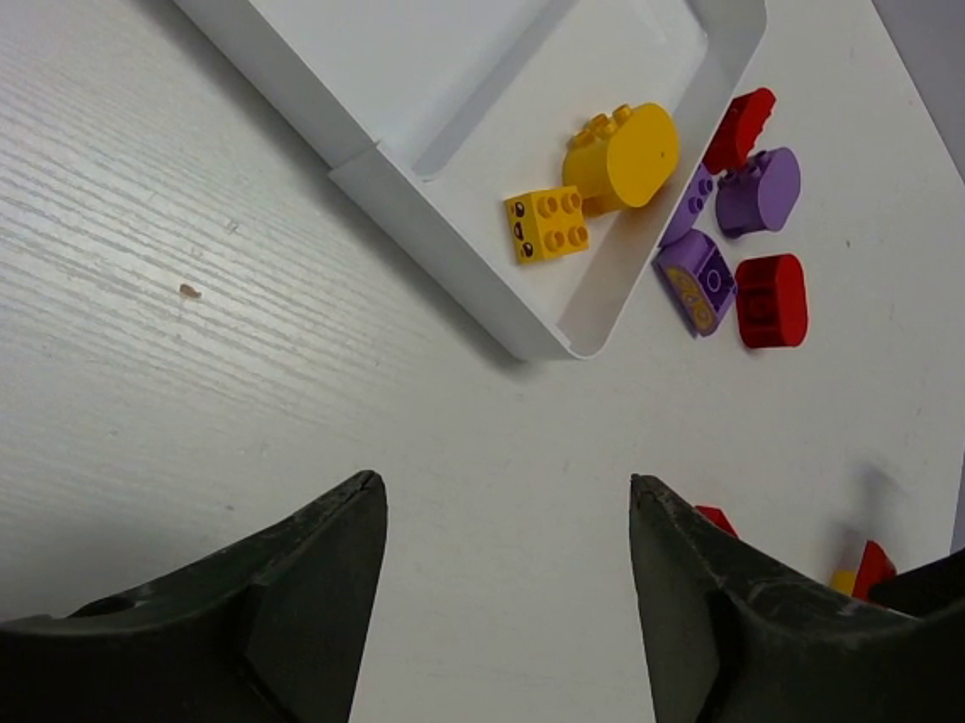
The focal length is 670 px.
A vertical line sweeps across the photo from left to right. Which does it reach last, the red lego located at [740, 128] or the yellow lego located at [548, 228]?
the red lego
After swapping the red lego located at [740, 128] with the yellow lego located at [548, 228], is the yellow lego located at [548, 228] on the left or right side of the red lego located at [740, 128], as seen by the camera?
right
